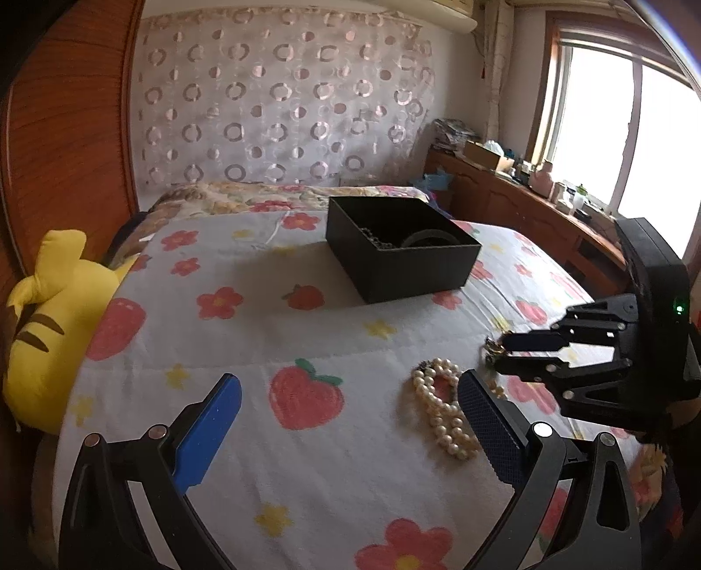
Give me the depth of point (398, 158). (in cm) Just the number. 200.1
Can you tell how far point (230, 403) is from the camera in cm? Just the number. 9.7
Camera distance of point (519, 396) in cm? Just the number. 18.1
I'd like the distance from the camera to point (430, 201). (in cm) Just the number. 136.5
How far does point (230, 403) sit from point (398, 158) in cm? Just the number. 229.8
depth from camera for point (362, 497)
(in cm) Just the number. 11.9
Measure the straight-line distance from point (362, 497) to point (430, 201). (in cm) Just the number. 146.6
